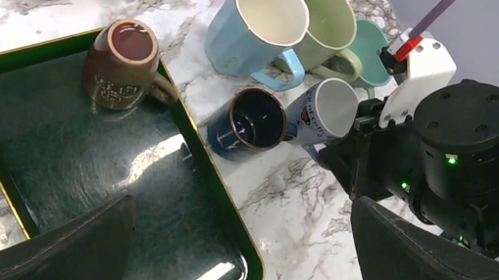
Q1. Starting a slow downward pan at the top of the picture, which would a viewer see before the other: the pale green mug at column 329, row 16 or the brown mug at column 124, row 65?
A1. the pale green mug

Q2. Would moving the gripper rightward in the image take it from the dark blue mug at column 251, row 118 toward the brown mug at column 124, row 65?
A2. no

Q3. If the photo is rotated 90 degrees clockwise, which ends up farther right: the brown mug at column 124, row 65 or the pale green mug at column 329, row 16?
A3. the pale green mug

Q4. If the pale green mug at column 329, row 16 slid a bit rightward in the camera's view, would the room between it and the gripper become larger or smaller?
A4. larger

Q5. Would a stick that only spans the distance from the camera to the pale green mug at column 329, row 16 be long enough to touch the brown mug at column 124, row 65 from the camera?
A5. yes

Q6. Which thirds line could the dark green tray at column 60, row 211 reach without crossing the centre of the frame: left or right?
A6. left

